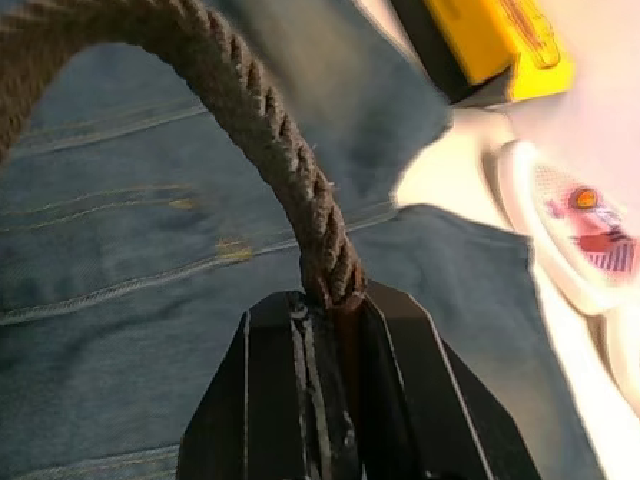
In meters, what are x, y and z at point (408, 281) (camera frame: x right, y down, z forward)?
(0.054, 0.026, 0.348)

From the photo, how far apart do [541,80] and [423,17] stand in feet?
0.389

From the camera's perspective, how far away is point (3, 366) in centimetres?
17.2

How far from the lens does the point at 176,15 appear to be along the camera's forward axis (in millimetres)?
76

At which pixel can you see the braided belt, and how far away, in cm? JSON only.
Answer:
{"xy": [199, 37], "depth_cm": 7.8}

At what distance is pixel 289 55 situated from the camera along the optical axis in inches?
14.79

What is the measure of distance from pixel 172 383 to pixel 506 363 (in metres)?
0.263

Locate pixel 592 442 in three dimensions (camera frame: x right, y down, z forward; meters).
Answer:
(0.208, 0.154, 0.431)

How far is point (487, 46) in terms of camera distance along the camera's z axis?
48.9 cm

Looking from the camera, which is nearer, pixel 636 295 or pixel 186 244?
pixel 186 244

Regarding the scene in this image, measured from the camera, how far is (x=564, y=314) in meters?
0.510

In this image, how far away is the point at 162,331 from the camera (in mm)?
221

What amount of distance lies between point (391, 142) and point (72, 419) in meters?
0.280

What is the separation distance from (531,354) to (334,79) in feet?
0.817

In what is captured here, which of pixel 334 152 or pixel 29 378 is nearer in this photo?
pixel 29 378

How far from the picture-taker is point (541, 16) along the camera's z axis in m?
0.582

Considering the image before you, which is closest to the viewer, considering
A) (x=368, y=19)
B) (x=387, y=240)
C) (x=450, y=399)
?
(x=450, y=399)

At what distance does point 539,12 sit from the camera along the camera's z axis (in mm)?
581
